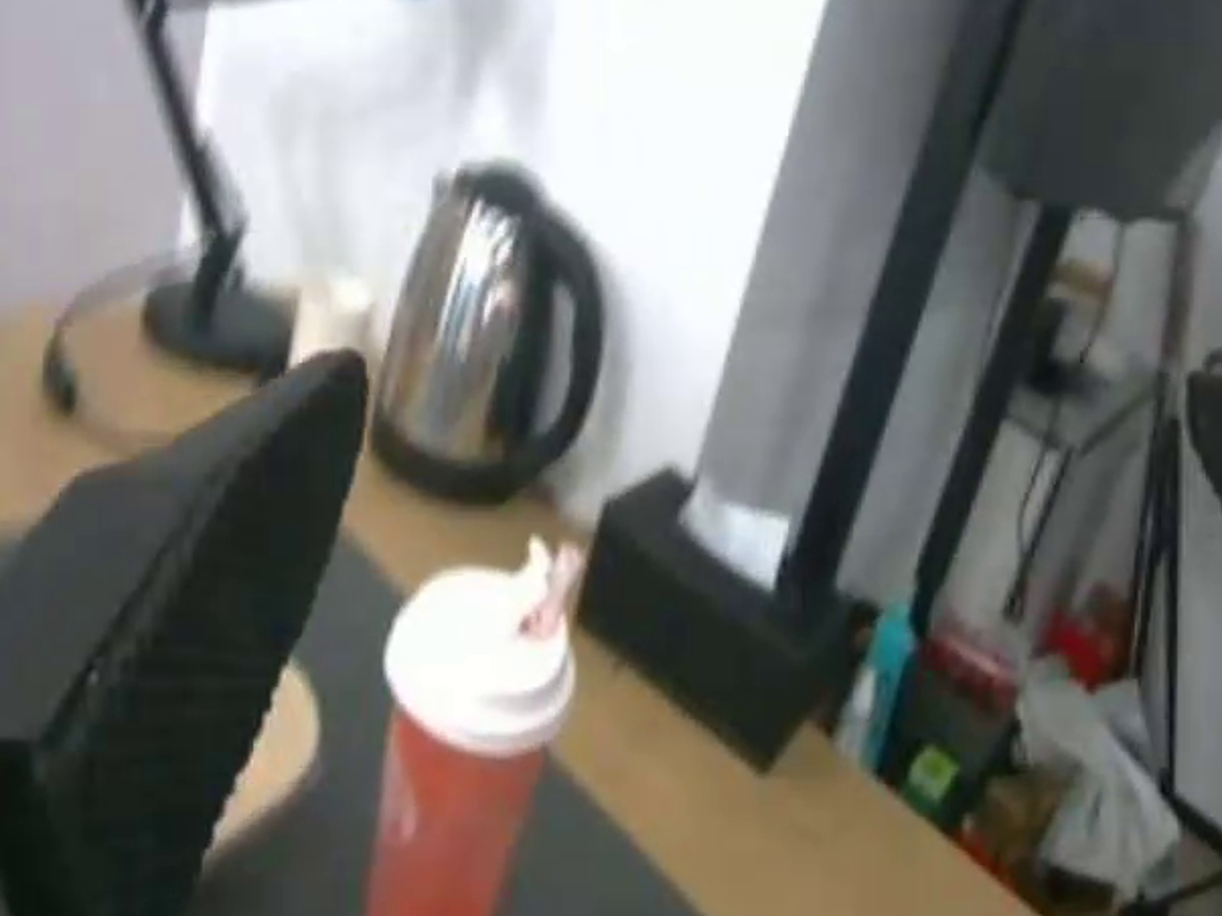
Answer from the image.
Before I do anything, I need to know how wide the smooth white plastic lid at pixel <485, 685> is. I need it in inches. 3.2 in
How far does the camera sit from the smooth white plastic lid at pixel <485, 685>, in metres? 0.439 m
